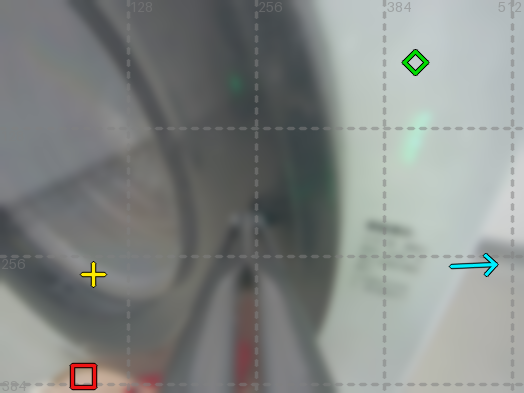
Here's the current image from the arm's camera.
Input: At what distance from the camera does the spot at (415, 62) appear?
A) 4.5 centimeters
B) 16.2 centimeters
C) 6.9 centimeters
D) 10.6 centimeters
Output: D)
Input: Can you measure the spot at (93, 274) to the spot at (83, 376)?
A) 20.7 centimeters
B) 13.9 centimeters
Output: A)
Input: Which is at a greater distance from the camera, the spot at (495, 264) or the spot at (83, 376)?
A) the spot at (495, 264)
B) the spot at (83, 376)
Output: A)
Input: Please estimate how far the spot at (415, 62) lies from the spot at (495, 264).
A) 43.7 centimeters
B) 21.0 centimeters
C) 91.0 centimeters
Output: C)
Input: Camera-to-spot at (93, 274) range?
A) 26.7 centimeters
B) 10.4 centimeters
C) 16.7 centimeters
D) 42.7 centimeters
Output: A)
